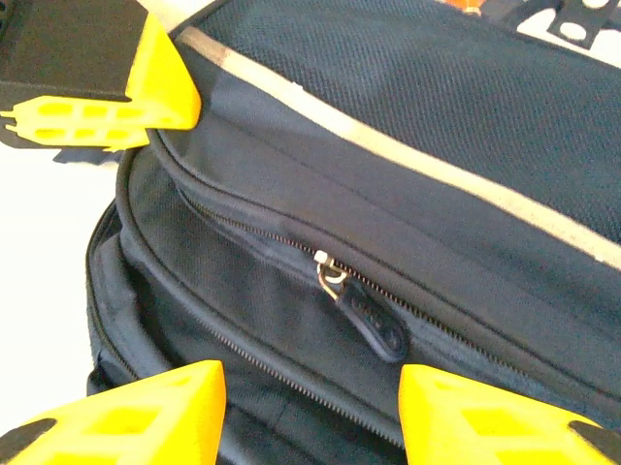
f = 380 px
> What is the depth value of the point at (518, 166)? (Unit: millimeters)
Roughly 141 mm
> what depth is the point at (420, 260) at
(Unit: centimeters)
Roughly 12.4 cm
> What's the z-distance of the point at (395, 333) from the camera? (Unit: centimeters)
Roughly 12.4 cm
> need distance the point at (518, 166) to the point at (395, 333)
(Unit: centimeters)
Roughly 7.8 cm
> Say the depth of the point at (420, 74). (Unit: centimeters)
Roughly 16.0 cm
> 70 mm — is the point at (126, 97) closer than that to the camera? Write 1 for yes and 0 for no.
0
